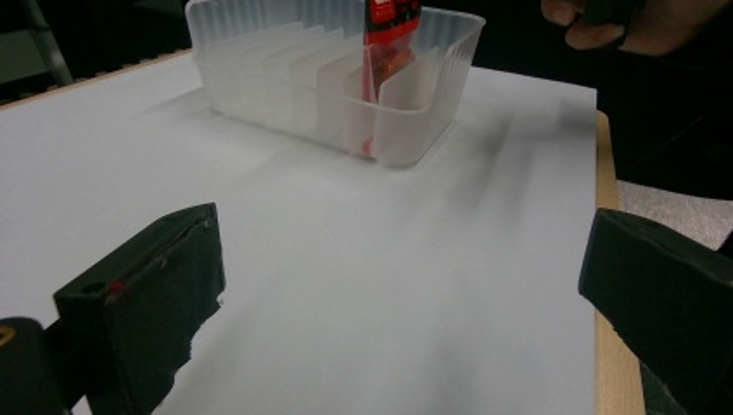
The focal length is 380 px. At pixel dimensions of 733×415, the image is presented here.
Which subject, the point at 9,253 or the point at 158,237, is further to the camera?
the point at 9,253

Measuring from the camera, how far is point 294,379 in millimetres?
161

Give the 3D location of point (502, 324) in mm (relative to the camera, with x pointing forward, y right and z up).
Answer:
(188, 68, -58)

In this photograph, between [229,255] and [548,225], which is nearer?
[229,255]

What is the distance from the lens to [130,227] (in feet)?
0.756

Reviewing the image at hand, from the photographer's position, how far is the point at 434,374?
0.544ft

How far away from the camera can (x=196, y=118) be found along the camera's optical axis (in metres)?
0.350

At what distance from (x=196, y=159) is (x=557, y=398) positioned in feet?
0.920

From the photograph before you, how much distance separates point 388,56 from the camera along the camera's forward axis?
28.9cm

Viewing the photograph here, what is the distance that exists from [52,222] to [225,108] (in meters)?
0.163

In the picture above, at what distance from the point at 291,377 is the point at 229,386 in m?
0.026

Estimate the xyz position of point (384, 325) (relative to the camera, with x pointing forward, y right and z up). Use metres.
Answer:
(0.184, 0.009, -0.058)

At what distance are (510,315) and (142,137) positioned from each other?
314mm

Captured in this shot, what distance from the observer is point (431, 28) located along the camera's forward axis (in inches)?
13.76

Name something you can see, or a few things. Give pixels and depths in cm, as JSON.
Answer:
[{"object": "bin", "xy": [346, 89], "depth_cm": 27.1}]

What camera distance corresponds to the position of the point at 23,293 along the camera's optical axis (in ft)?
0.618

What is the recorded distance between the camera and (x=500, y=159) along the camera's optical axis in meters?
0.317

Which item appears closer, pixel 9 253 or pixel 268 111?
pixel 9 253
